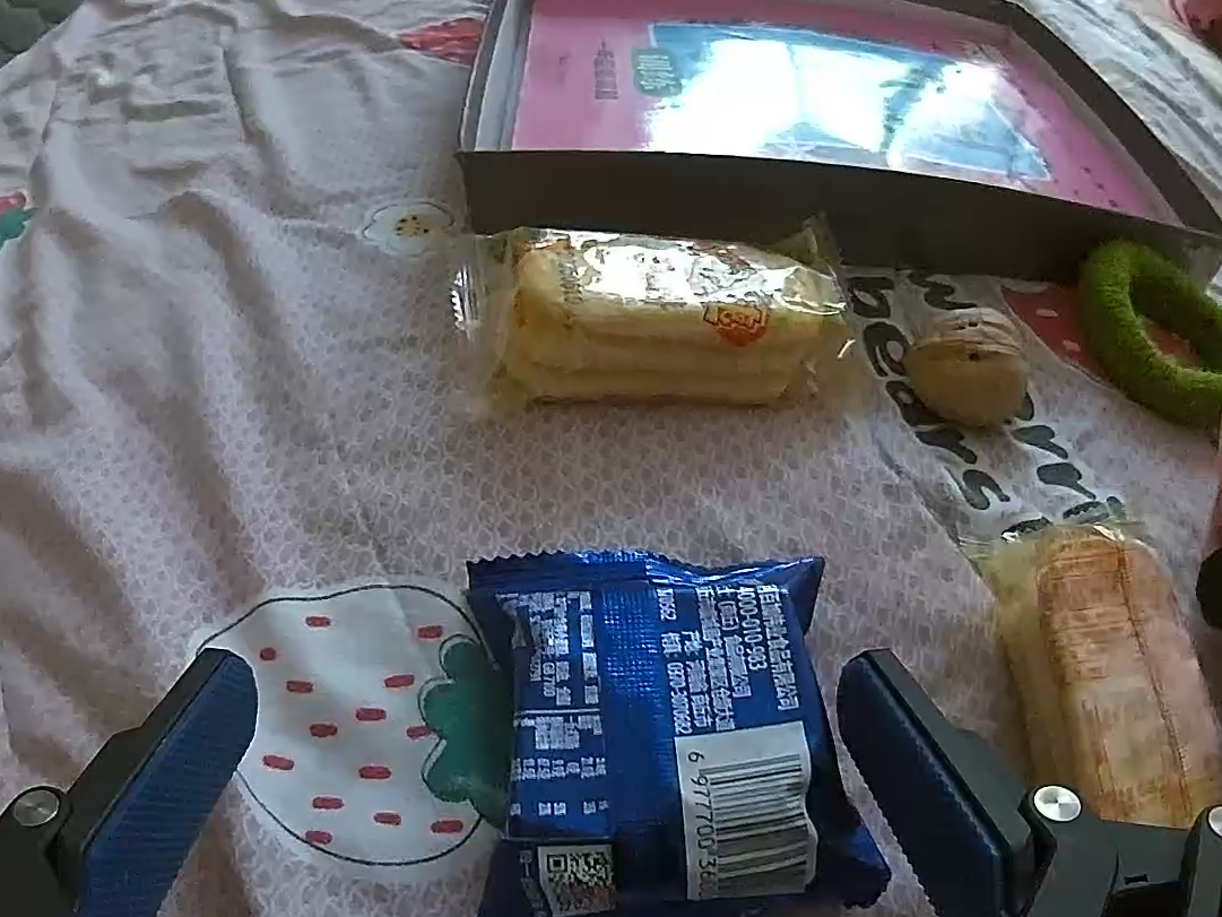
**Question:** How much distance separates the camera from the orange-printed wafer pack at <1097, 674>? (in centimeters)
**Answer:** 9.4 cm.

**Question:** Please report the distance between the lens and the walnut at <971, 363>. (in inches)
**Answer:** Maybe 6.1 in.

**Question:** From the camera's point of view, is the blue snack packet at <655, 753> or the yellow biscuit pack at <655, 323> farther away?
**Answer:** The yellow biscuit pack is further away.

